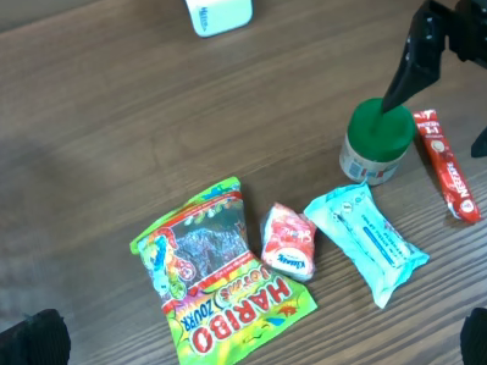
You're trying to reach the pale blue-white packet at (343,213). Move left or right?
Right
How far forward must the end effector still travel before its fingertips draw level with the pale blue-white packet? No need to be exact. Say it as you would aloud.
Twenty-nine centimetres
